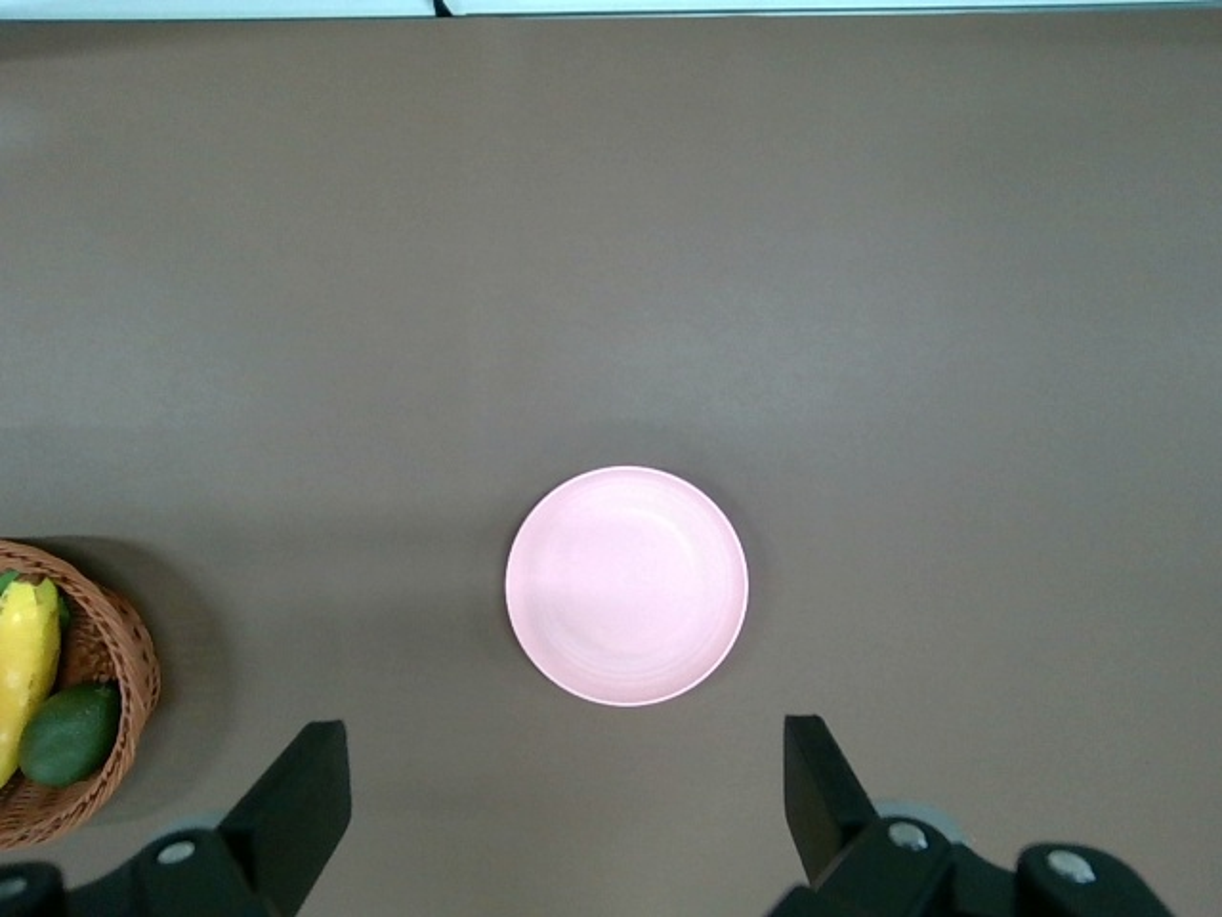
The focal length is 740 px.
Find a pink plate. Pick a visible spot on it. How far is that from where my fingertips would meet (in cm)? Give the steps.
Where the fingertips would meet: pixel (567, 730), depth ≈ 16.4 cm
Pink plate: pixel (625, 577), depth ≈ 61.7 cm
Ahead = object depth − fingertip depth = 61.7 − 16.4 = 45.3 cm
Right of the fingertips ≈ 1.9 cm
Down from the fingertips ≈ 3.7 cm
Total distance = √(ahead² + right² + down²) = √(45.3² + 1.9² + 3.7²) = 45.5 cm
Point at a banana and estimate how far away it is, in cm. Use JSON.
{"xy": [27, 602], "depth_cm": 54.8}
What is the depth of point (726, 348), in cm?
61.6
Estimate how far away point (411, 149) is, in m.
0.615
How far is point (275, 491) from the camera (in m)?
0.627
